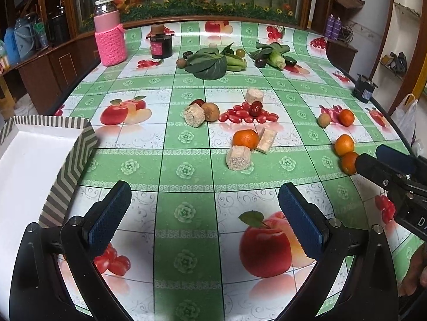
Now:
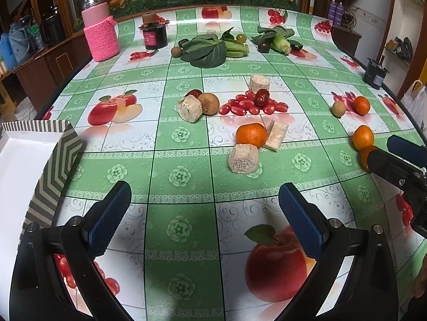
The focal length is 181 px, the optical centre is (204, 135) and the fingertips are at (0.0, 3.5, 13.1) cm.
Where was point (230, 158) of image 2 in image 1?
[227, 157]
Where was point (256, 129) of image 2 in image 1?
[249, 134]
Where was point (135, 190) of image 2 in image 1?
[147, 181]
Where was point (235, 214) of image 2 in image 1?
[230, 202]
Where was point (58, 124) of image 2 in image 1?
[76, 121]
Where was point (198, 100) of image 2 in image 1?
[202, 108]
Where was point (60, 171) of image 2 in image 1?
[78, 162]
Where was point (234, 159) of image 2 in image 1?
[231, 157]
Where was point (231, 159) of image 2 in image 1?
[228, 158]
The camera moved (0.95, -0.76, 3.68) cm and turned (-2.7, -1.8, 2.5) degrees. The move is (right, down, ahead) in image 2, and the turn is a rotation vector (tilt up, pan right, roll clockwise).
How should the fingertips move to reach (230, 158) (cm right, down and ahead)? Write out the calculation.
Match in image 1: (227, 157)
Lens distortion: small
Corrected for the turn = (227, 157) rotated by (2.7, 1.8, -2.5) degrees = (233, 147)
Disparity in y = 147 - 158 = -11 px
Pixels from centre = 147 - 135 = 12 px
Depth = (focal length × move down - pixels from centre × move ahead) / disparity = (181 × (-0.76) - 12 × 3.68) / (-11) = (-137.56 - 44.16) / (-11) = -181.72 / (-11) = 16.5 cm
Right of the camera = (x - centre x) × depth / focal length = (230 - 204) × 16.5 / 181 = 2.4 cm
Down from the camera = (y - centre y) × depth / focal length = (158 - 135) × 16.5 / 181 = 2.1 cm
From the fingertips = (right, down, depth) - fingertips = (2.4, 2.1, 16.5) - (0.0, 3.5, 13.1) = (2.4, -1.4, 3.4) cm
Would the fingertips close on that exact spot? no
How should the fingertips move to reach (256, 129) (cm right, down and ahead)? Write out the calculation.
Match in image 1: (249, 134)
Lens distortion: small
Corrected for the turn = (249, 134) rotated by (2.7, 1.8, -2.5) degrees = (255, 123)
Disparity in y = 123 - 129 = -6 px, too small to triangulate
Estimated depth ≈ 16.7 cm
Right of the camera = (x - centre x) × depth / focal length = (256 - 204) × 16.7 / 181 = 4.8 cm
Down from the camera = (y - centre y) × depth / focal length = (129 - 135) × 16.7 / 181 = -0.6 cm
From the fingertips = (right, down, depth) - fingertips = (4.8, -0.6, 16.7) - (0.0, 3.5, 13.1) = (4.8, -4.1, 3.6) cm
Would the fingertips close on that exact spot? no
